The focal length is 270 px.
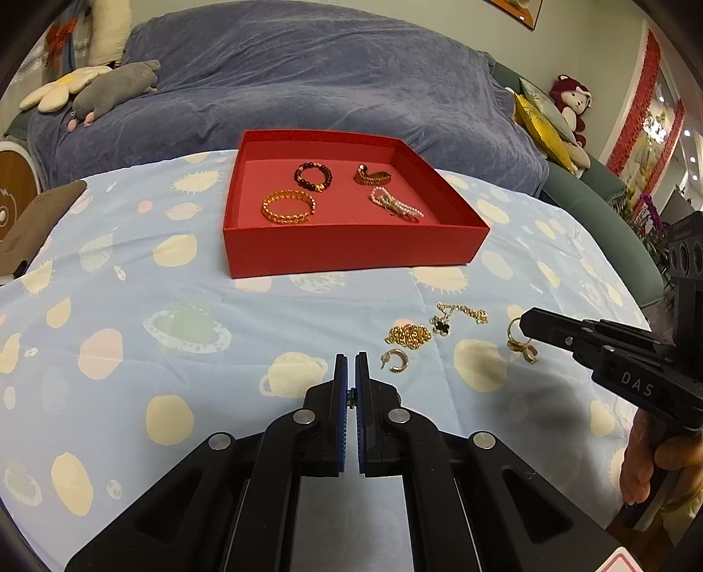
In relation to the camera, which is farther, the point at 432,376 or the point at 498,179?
the point at 498,179

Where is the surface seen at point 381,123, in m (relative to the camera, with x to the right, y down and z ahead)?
(0.091, -0.546, 0.739)

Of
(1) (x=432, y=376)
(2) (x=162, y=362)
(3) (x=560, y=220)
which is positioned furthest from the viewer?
(3) (x=560, y=220)

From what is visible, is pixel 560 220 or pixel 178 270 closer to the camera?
pixel 178 270

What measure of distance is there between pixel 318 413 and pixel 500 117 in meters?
1.559

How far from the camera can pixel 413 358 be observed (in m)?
0.193

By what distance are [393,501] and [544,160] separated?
1.494 m

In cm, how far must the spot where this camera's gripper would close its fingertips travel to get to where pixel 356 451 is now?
5.9

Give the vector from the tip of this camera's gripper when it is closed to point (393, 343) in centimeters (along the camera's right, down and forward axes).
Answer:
(3.0, 0.1, 6.8)

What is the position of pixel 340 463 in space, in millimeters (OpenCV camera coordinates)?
(-4, 48, 67)

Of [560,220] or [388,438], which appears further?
[560,220]

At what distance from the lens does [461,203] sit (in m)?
0.276

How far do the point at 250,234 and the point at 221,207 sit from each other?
122 millimetres

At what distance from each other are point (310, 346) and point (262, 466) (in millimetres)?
127

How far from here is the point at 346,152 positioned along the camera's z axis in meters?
0.377

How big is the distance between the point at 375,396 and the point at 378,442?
0.93 inches

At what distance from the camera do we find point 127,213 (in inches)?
8.93

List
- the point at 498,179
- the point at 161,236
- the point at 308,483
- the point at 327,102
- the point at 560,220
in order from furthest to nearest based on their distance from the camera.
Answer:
the point at 498,179 > the point at 327,102 > the point at 560,220 > the point at 161,236 > the point at 308,483

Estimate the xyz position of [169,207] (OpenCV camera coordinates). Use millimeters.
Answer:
(-206, -99, 245)

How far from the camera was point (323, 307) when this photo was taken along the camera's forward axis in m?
0.207

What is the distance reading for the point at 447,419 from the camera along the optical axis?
0.542ft

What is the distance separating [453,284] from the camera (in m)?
0.255

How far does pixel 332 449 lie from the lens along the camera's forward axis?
7.0cm

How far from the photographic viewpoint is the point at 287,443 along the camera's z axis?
66 mm

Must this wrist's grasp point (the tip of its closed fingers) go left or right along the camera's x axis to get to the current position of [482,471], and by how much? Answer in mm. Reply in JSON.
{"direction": "right", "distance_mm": 34}

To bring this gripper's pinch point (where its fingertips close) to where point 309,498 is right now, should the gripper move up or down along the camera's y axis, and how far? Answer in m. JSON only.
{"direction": "down", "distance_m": 0.077}

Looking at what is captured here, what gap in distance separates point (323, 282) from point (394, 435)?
0.532 feet
